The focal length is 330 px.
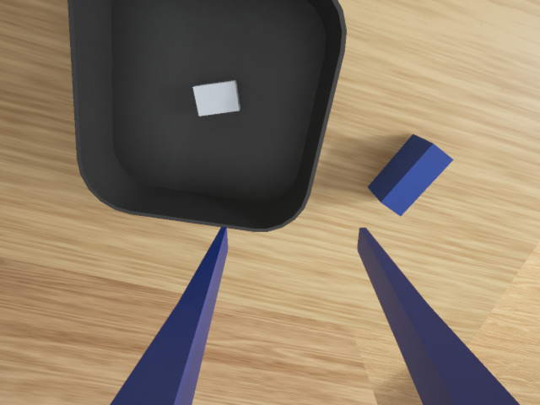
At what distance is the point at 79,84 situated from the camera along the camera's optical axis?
10.48 inches

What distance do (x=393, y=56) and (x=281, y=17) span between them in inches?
4.62

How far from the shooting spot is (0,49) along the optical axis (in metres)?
0.313

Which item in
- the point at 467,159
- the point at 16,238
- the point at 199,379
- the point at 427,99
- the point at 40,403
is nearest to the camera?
the point at 427,99

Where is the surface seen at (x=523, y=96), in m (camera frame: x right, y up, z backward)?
(0.267, 0.111, -0.344)

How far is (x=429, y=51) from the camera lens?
0.324 m

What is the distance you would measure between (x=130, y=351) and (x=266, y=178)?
1.646 feet

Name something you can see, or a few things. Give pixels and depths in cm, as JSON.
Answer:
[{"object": "block", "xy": [409, 174], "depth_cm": 32.6}, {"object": "bin", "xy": [162, 126], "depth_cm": 34.3}]

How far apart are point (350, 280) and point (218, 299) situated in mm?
177

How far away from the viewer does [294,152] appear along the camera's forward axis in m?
0.358

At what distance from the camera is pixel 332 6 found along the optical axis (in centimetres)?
25.1

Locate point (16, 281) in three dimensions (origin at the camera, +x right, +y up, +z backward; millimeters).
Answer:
(-560, -174, -723)

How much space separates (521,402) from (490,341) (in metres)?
0.536

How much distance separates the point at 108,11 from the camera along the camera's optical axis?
0.296 meters

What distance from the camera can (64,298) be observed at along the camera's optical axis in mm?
717

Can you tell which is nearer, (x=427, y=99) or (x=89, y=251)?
(x=427, y=99)

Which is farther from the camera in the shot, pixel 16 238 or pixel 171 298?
pixel 171 298

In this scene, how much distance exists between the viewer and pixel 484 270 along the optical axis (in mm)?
431
